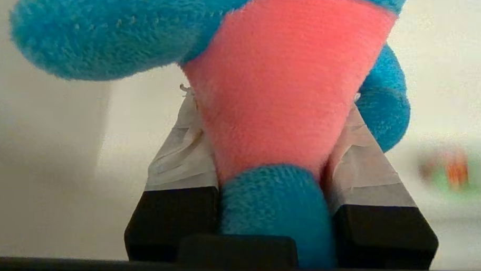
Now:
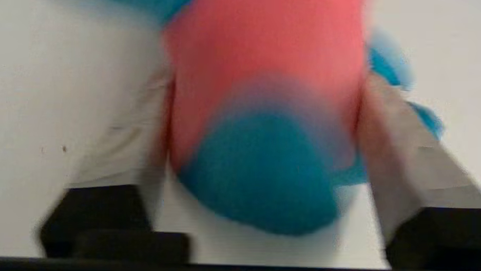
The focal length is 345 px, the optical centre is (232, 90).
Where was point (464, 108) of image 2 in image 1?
[404, 17]
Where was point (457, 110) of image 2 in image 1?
[398, 19]
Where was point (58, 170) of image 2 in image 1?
[179, 77]
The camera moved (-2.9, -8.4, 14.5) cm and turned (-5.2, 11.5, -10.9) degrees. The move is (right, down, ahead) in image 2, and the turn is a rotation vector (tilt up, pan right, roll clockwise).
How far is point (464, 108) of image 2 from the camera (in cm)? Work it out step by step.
In image 1: (404, 17)
Lens distortion: small
Without the rotation = (404, 17) rotated by (5.2, -11.5, 10.9) degrees = (340, 17)
Shift in x = 340 - 464 = -124 px
Pixels from centre = 340 - 232 = 108 px
Depth = (focal length * move right - pixels from centre * move ahead) / shift = (345 * (-2.9) - 108 * 14.5) / (-124) = (-1000.5 - 1566) / (-124) = -2566.5 / (-124) = 20.7 cm
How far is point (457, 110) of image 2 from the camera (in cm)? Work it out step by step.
In image 1: (398, 19)
Lens distortion: small
Without the rotation = (398, 19) rotated by (5.2, -11.5, 10.9) degrees = (334, 17)
Shift in x = 334 - 457 = -123 px
Pixels from centre = 334 - 232 = 102 px
Depth = (focal length * move right - pixels from centre * move ahead) / shift = (345 * (-2.9) - 102 * 14.5) / (-123) = (-1000.5 - 1479) / (-123) = -2479.5 / (-123) = 20.2 cm
